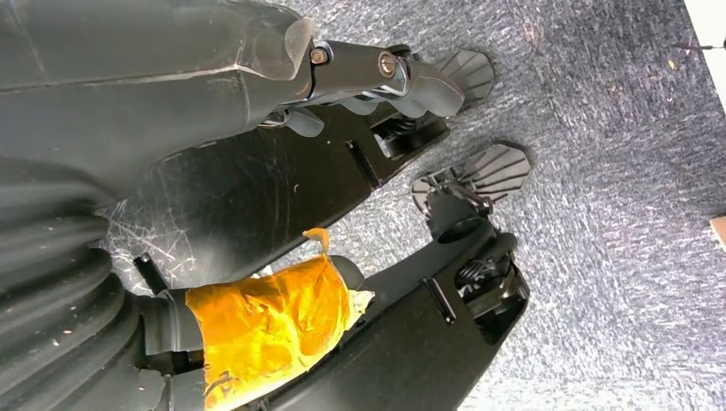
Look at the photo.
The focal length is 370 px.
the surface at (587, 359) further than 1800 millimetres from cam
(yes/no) no
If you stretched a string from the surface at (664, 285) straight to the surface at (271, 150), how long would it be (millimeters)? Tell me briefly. Somewhere around 722 millimetres.
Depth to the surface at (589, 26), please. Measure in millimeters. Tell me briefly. About 522 millimetres.
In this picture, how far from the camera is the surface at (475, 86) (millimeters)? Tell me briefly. 614 millimetres, roughly.
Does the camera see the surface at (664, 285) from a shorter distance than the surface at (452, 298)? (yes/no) no
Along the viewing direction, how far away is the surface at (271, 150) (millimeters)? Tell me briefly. 221 millimetres or so.
